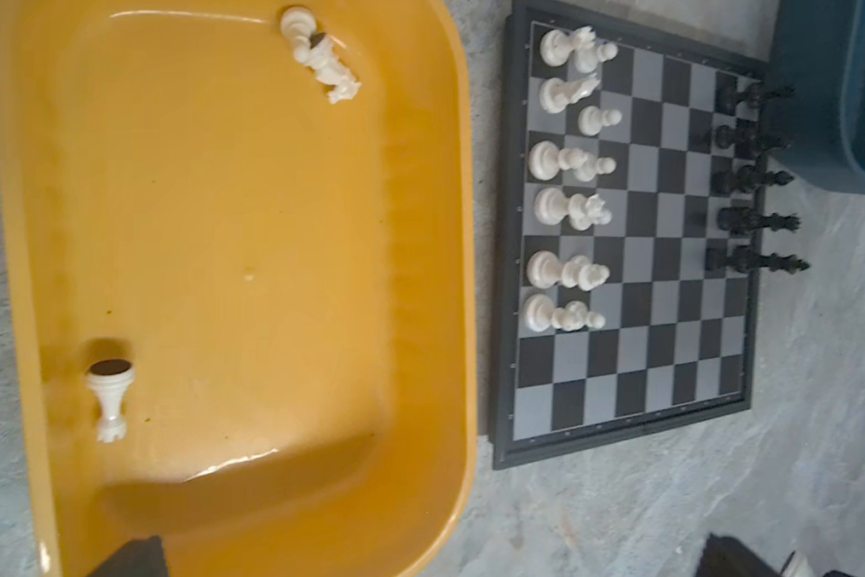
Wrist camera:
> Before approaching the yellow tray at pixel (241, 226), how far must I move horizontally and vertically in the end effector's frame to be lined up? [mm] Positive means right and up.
-83, -23
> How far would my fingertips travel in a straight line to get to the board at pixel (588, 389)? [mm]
282
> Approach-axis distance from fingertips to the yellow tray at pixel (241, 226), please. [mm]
175
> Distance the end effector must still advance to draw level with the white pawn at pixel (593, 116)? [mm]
265
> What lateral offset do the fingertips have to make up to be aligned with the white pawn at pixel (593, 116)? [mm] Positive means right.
99
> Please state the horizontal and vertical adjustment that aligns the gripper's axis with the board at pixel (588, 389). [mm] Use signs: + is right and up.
101, -150
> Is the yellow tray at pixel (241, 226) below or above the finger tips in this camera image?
above
